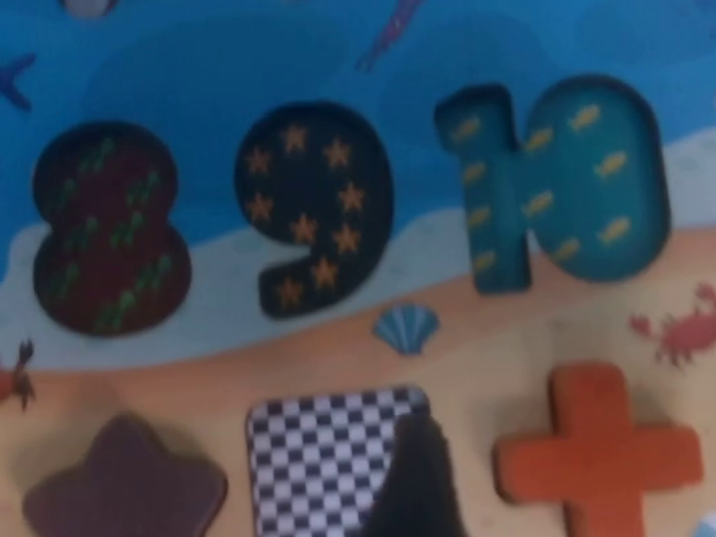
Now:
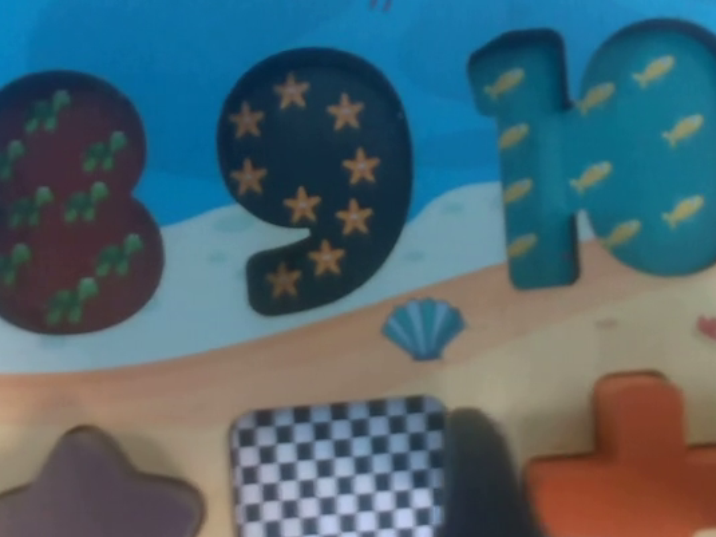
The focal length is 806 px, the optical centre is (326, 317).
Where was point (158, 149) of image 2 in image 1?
[186, 185]
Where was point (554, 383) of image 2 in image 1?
[515, 371]
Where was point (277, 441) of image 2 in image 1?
[286, 427]
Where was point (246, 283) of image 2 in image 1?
[259, 292]
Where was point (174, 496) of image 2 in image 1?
[201, 470]
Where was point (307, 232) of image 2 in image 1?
[307, 251]
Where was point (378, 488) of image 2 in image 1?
[371, 468]
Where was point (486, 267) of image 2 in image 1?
[455, 277]
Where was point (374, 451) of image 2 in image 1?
[367, 436]
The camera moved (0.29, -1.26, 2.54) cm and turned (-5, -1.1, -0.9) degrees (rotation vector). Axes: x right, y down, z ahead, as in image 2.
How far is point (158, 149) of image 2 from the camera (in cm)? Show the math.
In image 1: (186, 185)
Lens distortion: small
Corrected for the turn = (186, 185) rotated by (5, 1.1, 0.9) degrees = (202, 110)
Disparity in x = 202 - 158 = 44 px
Pixels from centre = 202 - 326 = -124 px
Depth = (focal length · move right - pixels from centre · move ahead) / disparity = (806 · 0.29 - (-124) · 2.54) / 44 = (233.74 - (-314.96)) / 44 = 548.7 / 44 = 12.5 cm
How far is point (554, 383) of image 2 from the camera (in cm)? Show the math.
In image 1: (515, 371)
Lens distortion: small
Corrected for the turn = (515, 371) rotated by (5, 1.1, 0.9) degrees = (531, 304)
Disparity in y = 304 - 383 = -79 px
Pixels from centre = 304 - 317 = -13 px
Depth = (focal length · move down - pixels from centre · move ahead) / disparity = (806 · (-1.26) - (-13) · 2.54) / (-79) = (-1015.56 - (-33.02)) / (-79) = -982.54 / (-79) = 12.4 cm
